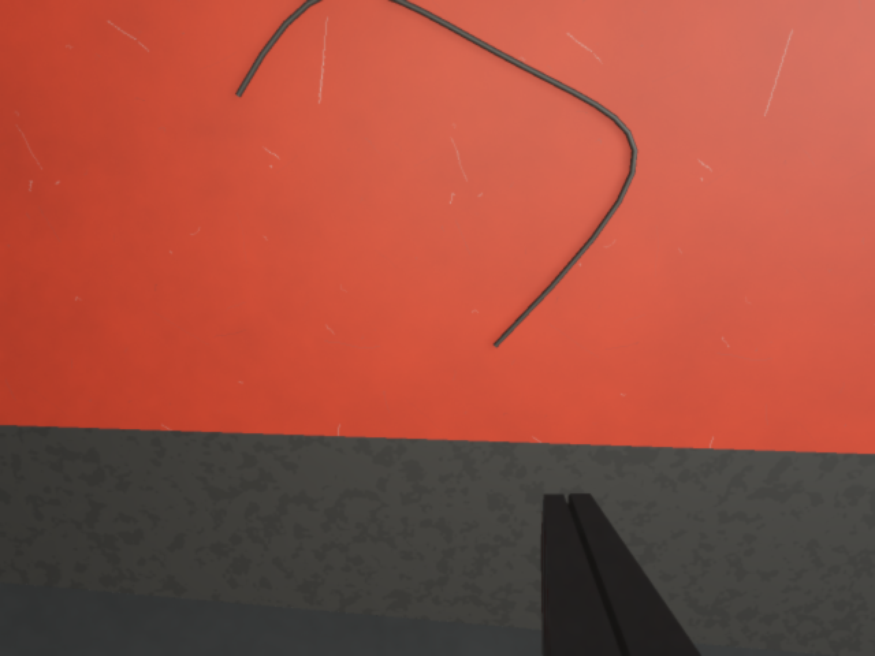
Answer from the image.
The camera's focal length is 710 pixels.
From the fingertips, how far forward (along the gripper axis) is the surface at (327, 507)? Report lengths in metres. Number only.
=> 0.258
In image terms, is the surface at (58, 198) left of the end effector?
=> Yep.
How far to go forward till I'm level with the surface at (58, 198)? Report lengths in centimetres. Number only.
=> 26.1
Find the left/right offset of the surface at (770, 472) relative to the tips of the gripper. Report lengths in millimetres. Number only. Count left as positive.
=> -174
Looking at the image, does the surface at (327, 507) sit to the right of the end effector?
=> Nope.
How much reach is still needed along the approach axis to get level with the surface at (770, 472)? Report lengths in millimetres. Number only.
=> 249
